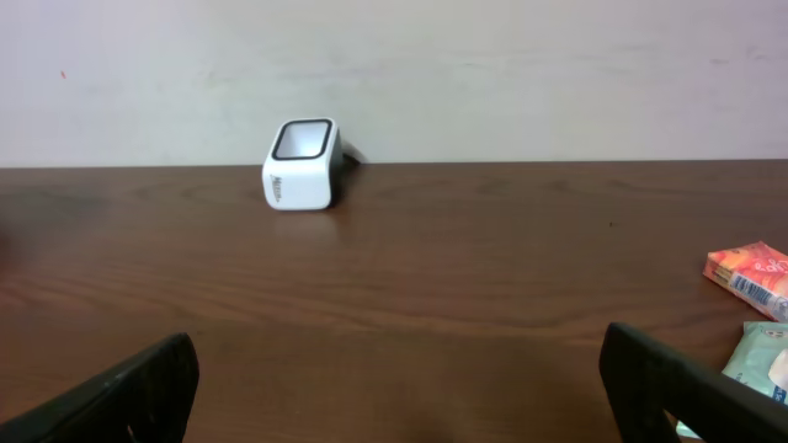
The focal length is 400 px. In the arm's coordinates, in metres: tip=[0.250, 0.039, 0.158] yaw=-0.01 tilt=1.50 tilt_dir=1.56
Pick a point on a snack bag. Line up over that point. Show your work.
Snack bag: pixel (747, 268)
Where the gripper would land: below the image
Gap right in the image: about 0.283 m
Gap up in the image: about 0.203 m
Image right, in the arm's axes = (cos(yaw), sin(yaw)) = (cos(-0.01), sin(-0.01)) = (1.000, -0.010)
Image up, in the arm's axes = (-sin(yaw), cos(yaw)) = (0.010, 1.000)
Move = gap right * image right + gap up * image up = 0.283 * (1.000, -0.010) + 0.203 * (0.010, 1.000) = (0.285, 0.200) m
Goal = tip + move = (0.250, 0.039) + (0.285, 0.200) = (0.535, 0.239) m
Length of the move = sqrt(0.285^2 + 0.200^2) = 0.348 m
Already lined up (within 0.02 m)? 0.348 >= 0.02, so no
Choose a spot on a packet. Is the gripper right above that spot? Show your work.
Packet: pixel (765, 340)
Where the gripper would land: below the image
Gap right in the image: about 0.243 m
Gap up in the image: about 0.133 m
Image right, in the arm's axes = (cos(yaw), sin(yaw)) = (cos(-0.01), sin(-0.01)) = (1.000, -0.010)
Image up, in the arm's axes = (-sin(yaw), cos(yaw)) = (0.010, 1.000)
Move = gap right * image right + gap up * image up = 0.243 * (1.000, -0.010) + 0.133 * (0.010, 1.000) = (0.244, 0.131) m
Goal = tip + move = (0.250, 0.039) + (0.244, 0.131) = (0.494, 0.170) m
Length of the move = sqrt(0.244^2 + 0.131^2) = 0.277 m
Lined up (within 0.02 m)? 0.277 >= 0.02, so no
